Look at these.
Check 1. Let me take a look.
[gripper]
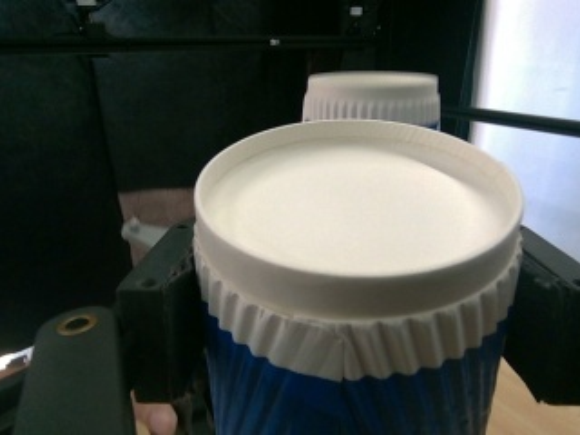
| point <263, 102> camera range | 4.5 feet. |
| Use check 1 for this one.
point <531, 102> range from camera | 4.9 feet. |
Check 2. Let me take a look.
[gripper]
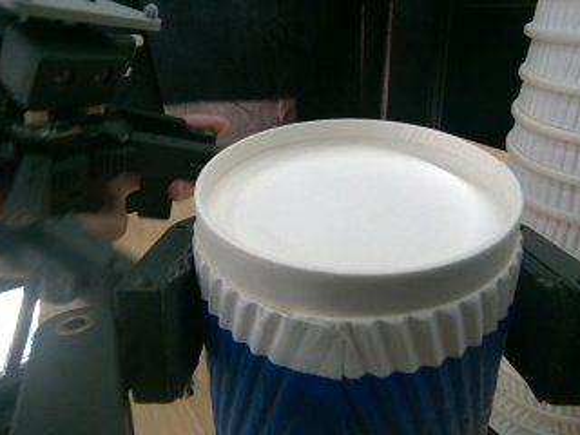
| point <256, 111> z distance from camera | 4.3 feet. |
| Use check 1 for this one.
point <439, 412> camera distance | 0.2 feet. |
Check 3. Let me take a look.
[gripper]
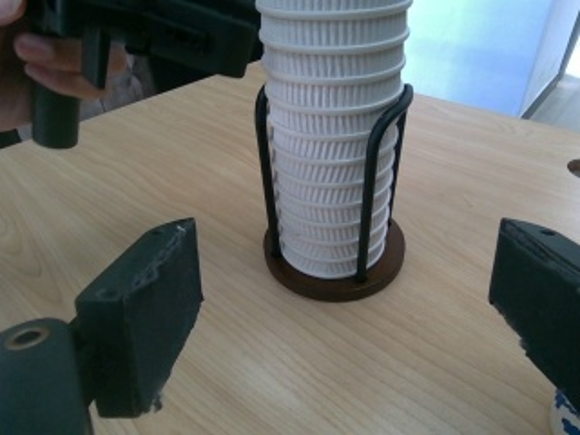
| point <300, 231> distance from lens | 0.8 feet. |
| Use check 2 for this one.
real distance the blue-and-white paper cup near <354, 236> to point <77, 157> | 0.5 feet. |
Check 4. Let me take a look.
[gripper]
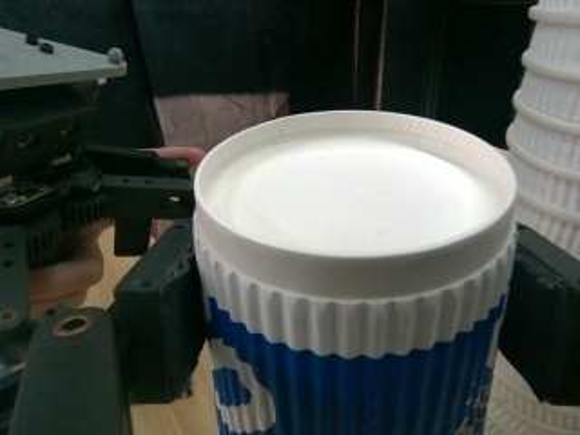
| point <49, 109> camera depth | 0.5 feet. |
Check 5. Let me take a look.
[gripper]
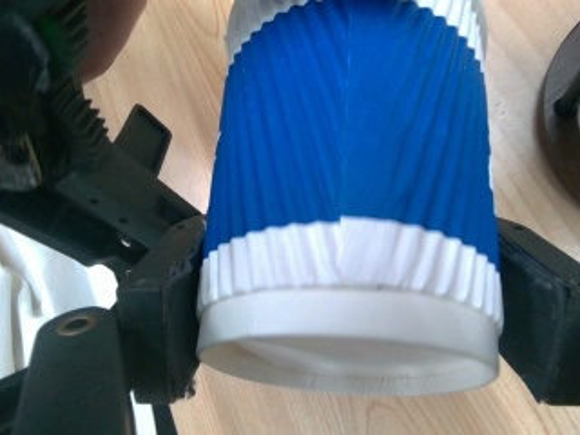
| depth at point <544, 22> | 0.5 feet. |
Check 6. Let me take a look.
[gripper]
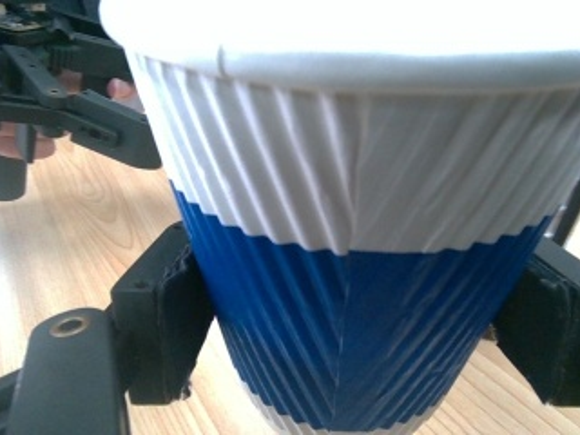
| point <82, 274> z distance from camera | 0.8 feet. |
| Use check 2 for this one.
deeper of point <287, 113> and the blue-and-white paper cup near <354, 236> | Point <287, 113>. |
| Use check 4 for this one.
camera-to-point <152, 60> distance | 3.6 feet. |
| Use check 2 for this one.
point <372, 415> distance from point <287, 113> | 4.5 feet. |
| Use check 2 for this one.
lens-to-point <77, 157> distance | 0.6 feet. |
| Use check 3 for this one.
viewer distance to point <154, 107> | 1.8 feet. |
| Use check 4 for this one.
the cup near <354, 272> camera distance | 0.2 feet. |
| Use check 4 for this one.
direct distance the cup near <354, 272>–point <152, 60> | 4.0 feet. |
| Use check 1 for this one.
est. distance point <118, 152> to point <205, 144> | 0.9 feet. |
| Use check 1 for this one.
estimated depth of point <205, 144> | 4.4 feet. |
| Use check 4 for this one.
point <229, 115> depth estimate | 4.2 feet. |
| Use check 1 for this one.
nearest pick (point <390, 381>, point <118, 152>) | Point <390, 381>. |
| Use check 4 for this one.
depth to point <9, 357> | 0.4 feet. |
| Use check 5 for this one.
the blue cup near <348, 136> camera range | 0.2 feet. |
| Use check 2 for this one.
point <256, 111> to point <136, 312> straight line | 4.3 feet. |
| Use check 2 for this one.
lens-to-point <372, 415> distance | 0.2 feet. |
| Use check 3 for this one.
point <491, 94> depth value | 5.4 feet. |
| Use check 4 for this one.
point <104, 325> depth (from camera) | 0.2 feet. |
